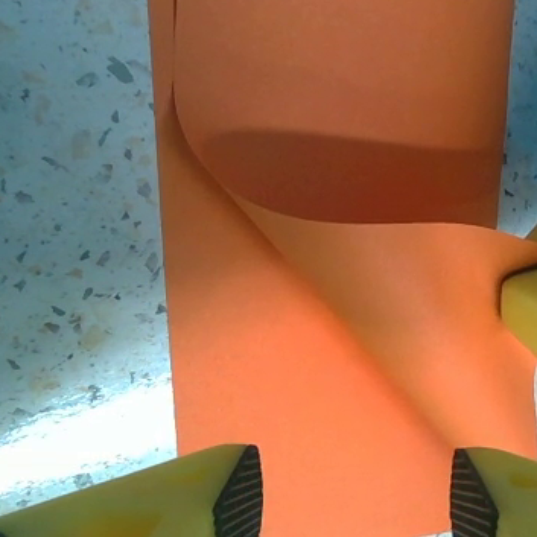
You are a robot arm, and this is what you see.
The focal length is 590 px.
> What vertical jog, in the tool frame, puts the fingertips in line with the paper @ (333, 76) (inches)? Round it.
2 up
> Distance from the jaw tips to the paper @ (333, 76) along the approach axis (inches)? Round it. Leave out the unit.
3
